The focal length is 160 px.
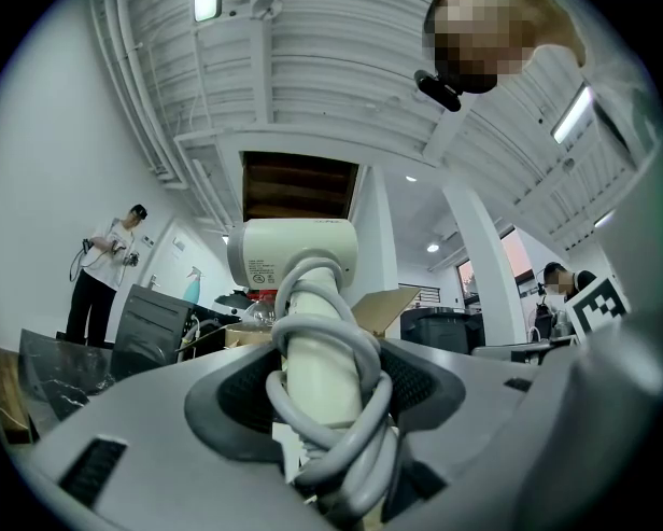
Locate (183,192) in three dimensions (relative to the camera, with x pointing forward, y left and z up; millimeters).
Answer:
(1840, 2291, 1132)

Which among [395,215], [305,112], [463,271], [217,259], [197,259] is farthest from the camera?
[463,271]

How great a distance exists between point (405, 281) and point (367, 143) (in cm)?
511.2

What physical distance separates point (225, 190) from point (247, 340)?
225.1 centimetres

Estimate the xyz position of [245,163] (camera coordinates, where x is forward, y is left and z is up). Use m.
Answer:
(1.491, 0.946, 1.139)

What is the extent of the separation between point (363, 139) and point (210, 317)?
70.07 inches

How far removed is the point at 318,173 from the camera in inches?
63.47

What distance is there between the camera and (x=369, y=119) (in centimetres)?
120.7

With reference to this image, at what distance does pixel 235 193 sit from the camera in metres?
1.828

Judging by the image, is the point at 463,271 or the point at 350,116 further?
the point at 463,271

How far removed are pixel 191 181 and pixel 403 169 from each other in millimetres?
2576

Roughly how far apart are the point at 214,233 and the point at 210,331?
10.058 ft

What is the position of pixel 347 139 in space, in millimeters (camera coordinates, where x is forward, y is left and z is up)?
(1224, -146, 1121)

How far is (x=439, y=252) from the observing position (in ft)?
17.842

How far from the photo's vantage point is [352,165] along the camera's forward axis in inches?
62.31

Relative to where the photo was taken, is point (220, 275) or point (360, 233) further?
point (220, 275)

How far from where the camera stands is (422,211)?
12.900ft

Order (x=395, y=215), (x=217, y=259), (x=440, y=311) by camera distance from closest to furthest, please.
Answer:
(x=440, y=311) < (x=217, y=259) < (x=395, y=215)

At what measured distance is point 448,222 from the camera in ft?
13.702

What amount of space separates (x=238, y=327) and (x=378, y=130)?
195.1 cm

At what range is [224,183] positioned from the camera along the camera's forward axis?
1.795m

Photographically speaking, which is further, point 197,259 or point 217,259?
point 217,259

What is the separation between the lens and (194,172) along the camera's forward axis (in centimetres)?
141.6
